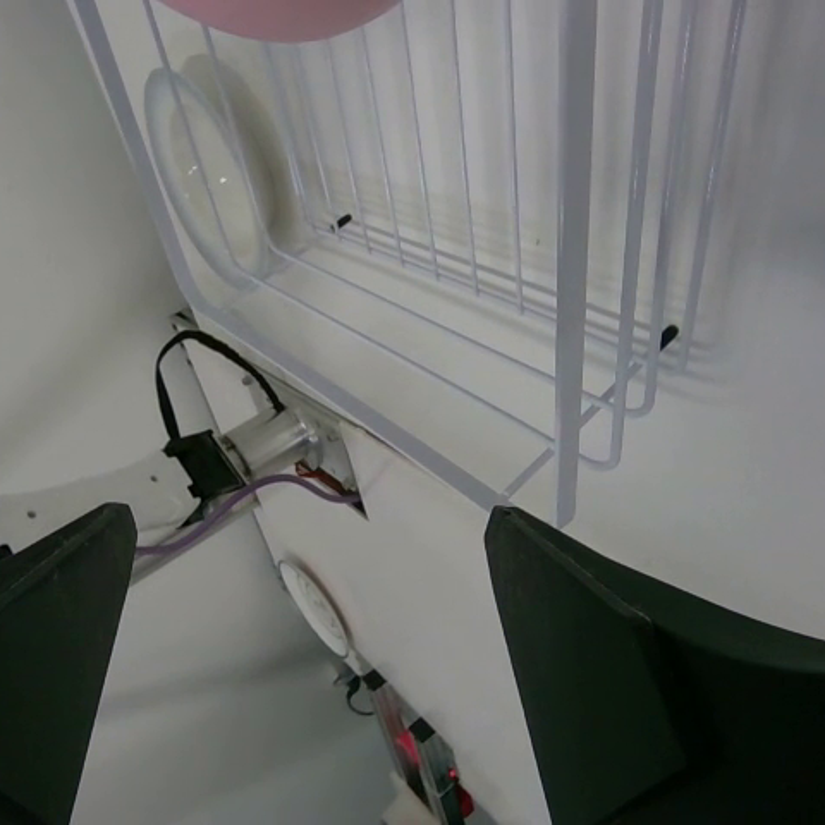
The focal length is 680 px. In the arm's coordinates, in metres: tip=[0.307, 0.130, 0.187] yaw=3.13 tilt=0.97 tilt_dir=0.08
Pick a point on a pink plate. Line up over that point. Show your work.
Pink plate: at (282, 30)
Spot straight below the gripper: (810, 201)
Error right in the picture ≈ -0.099 m
Error up in the picture ≈ 0.052 m
Picture right, in the arm's axes = (cos(yaw), sin(yaw)) = (cos(3.13), sin(3.13)) = (-1.000, 0.012)
Picture up, in the arm's axes = (-sin(yaw), cos(yaw)) = (-0.012, -1.000)
Move = error right × picture right + error up × picture up = -0.099 × (-1.000, 0.012) + 0.052 × (-0.012, -1.000) = (0.098, -0.053) m
New position = tip + move = (0.307, 0.130) + (0.098, -0.053) = (0.405, 0.077) m
Distance to move = √(0.098² + (-0.053)²) = 0.111 m
Already lined up (within 0.02 m)? 0.111 ≥ 0.02, so no
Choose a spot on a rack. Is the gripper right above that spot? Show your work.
Rack: at (447, 133)
Spot straight below the gripper: (810, 201)
Error right in the picture ≈ -0.162 m
Error up in the picture ≈ -0.054 m (measured parallel to the ground, though from here the point appears above the landing spot)
Picture right, in the arm's axes = (cos(yaw), sin(yaw)) = (cos(3.13), sin(3.13)) = (-1.000, 0.012)
Picture up, in the arm's axes = (-sin(yaw), cos(yaw)) = (-0.012, -1.000)
Move = error right × picture right + error up × picture up = -0.162 × (-1.000, 0.012) + (-0.054) × (-0.012, -1.000) = (0.163, 0.052) m
New position = tip + move = (0.307, 0.130) + (0.163, 0.052) = (0.470, 0.182) m
Distance to move = √(0.163² + 0.052²) = 0.171 m
Lined up (within 0.02 m)? 0.171 ≥ 0.02, so no
